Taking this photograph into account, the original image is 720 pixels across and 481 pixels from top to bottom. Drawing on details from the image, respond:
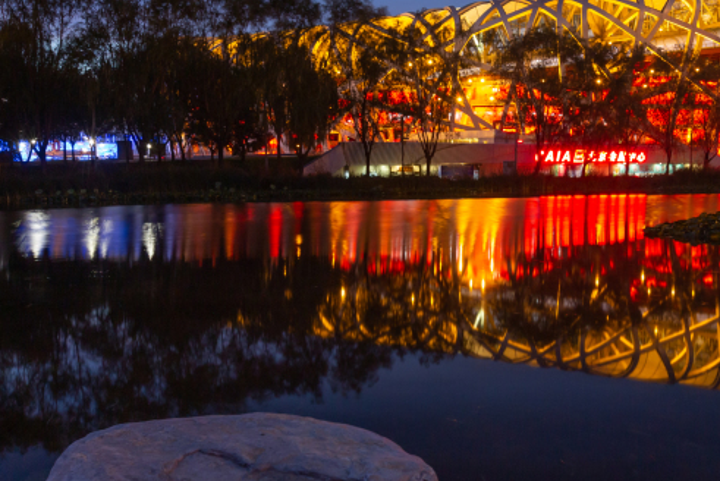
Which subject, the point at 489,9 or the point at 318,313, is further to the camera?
the point at 489,9

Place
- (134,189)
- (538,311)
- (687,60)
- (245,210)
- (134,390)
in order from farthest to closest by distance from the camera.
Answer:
(687,60)
(134,189)
(245,210)
(538,311)
(134,390)

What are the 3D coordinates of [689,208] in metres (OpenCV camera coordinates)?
(10.56, -1.02, 27.27)

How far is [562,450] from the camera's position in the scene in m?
4.51

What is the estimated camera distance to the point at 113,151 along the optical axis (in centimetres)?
6510

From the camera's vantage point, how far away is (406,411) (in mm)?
5245

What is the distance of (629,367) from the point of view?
6119 mm

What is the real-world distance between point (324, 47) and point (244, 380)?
37.3 metres

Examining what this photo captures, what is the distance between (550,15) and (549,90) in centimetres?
1884

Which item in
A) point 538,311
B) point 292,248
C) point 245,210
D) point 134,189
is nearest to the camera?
point 538,311

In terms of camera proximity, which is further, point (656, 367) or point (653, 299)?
point (653, 299)

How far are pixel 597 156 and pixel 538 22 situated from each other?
14.6m

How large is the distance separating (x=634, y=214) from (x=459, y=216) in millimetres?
5244

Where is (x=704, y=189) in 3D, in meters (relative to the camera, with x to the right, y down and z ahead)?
(16.75, -2.48, 41.36)

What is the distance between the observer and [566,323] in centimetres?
776

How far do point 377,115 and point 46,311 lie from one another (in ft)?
116

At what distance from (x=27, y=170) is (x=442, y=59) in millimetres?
19051

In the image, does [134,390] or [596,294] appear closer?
[134,390]

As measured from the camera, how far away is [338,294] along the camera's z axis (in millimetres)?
9692

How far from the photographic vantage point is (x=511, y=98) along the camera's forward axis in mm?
45682

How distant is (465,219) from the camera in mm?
21339

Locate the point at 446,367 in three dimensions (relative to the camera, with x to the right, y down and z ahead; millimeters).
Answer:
(622, 905, 6277)

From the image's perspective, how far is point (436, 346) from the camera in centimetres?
693
